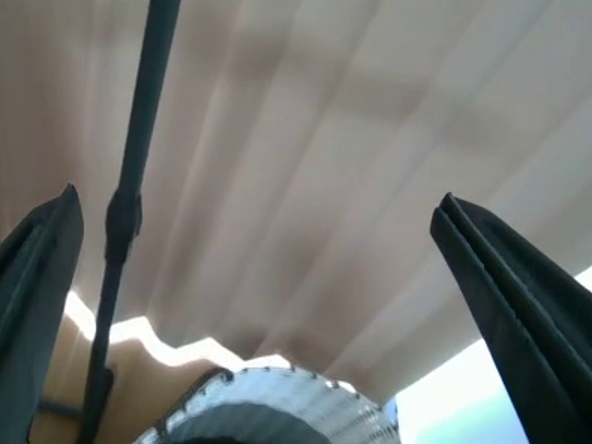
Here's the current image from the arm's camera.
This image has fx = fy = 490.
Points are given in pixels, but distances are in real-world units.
distance from the point at column 57, row 140 to the point at column 32, row 165 is roughly 7.9 cm
As for the point at column 179, row 78 and the point at column 92, row 171, the farther away is the point at column 92, row 171.
The point at column 57, row 140 appears at a camera distance of 68.5 cm.
The scene depth at the point at column 32, row 165 is 72.1 cm.
Measured in 3D, the distance from the point at column 179, row 78 to the point at column 92, row 171 is 23.5 cm.
